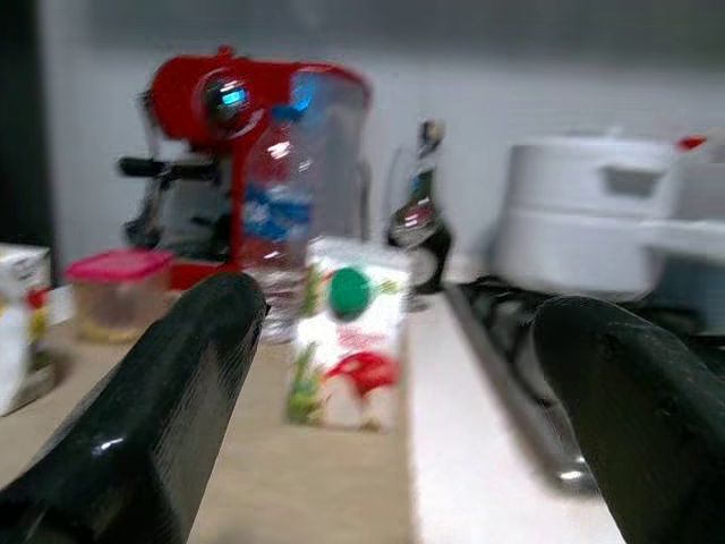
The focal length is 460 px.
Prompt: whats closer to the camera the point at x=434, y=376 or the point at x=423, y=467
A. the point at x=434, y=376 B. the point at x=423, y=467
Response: B

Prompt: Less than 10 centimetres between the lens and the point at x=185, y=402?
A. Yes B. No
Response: A

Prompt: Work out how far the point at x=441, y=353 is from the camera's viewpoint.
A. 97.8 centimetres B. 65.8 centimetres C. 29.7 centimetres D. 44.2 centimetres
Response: D

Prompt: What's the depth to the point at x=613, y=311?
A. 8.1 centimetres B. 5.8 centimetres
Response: A

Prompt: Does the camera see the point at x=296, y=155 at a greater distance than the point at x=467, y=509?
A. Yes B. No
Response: A

